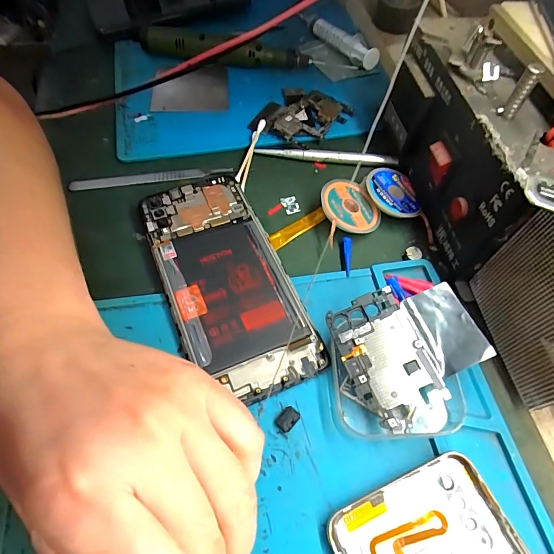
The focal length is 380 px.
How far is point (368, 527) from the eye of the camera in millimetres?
174

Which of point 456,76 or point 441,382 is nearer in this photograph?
point 441,382

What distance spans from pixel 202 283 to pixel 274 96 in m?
0.200

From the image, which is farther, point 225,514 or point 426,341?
point 426,341

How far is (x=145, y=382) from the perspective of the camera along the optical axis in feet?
0.483

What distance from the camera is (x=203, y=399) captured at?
155mm

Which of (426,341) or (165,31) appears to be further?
(165,31)

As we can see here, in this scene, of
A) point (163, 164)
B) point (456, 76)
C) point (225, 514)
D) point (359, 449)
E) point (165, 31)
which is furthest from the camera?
point (165, 31)

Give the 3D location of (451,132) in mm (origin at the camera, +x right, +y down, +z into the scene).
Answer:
(103, -85, 224)

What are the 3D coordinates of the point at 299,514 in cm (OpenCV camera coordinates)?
(1.1, 11.1, 17.8)

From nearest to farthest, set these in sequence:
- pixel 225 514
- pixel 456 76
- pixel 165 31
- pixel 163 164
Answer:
pixel 225 514 < pixel 456 76 < pixel 163 164 < pixel 165 31

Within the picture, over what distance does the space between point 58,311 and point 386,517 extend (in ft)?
0.585

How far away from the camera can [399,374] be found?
0.647ft

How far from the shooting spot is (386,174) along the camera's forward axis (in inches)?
10.95

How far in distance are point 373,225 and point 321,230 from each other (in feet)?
0.119

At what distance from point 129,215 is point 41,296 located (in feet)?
0.337

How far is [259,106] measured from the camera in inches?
13.02

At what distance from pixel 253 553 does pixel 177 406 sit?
0.083 m

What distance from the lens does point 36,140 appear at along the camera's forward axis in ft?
0.794

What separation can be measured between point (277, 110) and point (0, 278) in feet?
0.786

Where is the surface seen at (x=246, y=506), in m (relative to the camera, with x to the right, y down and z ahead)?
(-0.011, 0.085, 0.141)

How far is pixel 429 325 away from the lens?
207 mm

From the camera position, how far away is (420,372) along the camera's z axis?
197mm
